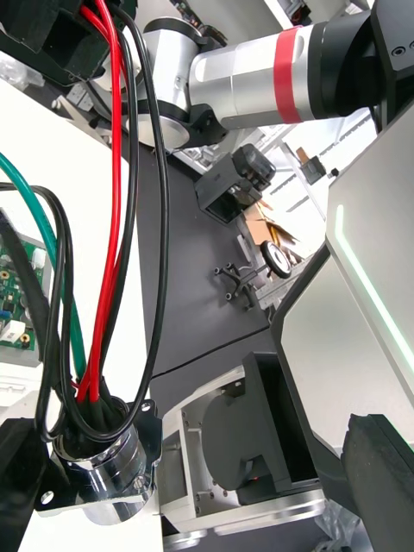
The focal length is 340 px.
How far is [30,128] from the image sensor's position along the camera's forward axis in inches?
30.13

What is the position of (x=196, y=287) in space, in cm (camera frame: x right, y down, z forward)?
(-5.3, 8.6, 226.6)

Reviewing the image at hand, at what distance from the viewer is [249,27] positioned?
8.864ft

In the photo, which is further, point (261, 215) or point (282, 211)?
point (282, 211)

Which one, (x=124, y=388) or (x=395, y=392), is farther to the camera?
(x=124, y=388)

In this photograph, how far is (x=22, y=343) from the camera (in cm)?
33.6

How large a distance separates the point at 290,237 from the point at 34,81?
7.609 ft

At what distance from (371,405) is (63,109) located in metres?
2.518

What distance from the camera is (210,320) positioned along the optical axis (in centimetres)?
217.0

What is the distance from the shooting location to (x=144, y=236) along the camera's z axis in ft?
6.897

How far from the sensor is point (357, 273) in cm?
22.1

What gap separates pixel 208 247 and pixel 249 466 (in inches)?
94.60

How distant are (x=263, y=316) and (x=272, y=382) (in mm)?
2425

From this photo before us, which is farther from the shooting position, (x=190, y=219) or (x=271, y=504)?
(x=190, y=219)

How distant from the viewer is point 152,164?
274.2cm

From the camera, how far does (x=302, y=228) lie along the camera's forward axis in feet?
11.631

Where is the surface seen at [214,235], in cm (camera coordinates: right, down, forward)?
(8.8, -34.5, 294.5)
